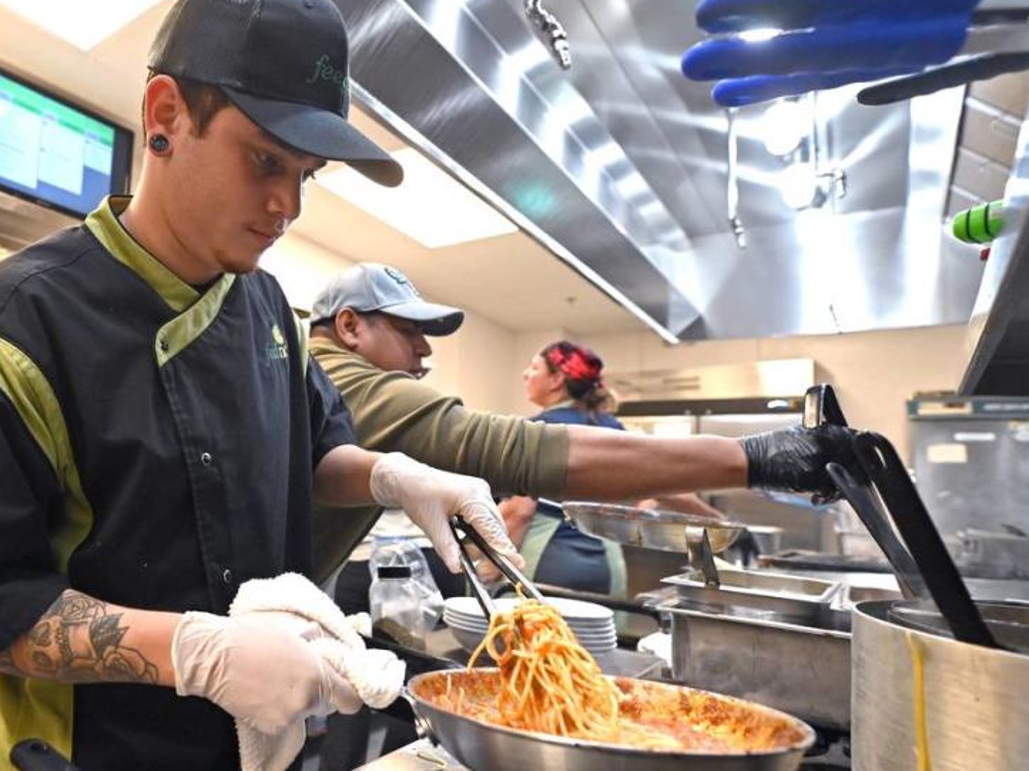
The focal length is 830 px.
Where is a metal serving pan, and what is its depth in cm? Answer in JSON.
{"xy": [613, 761], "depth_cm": 54.1}
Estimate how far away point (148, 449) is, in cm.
78.2
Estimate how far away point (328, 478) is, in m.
1.130
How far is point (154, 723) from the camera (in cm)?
79.7
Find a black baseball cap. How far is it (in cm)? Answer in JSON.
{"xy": [272, 61], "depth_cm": 78.1}
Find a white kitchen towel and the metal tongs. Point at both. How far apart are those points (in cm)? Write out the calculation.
White kitchen towel: at (331, 649), depth: about 74.9 cm
Metal tongs: at (900, 522), depth: about 56.3 cm
Offset in the image plane: about 42.8 cm
Depth offset = 74.9 - 56.3 = 18.6 cm
Straight-line distance = sqrt(offset in the image plane^2 + depth offset^2) = sqrt(42.8^2 + 18.6^2) = 46.7 cm
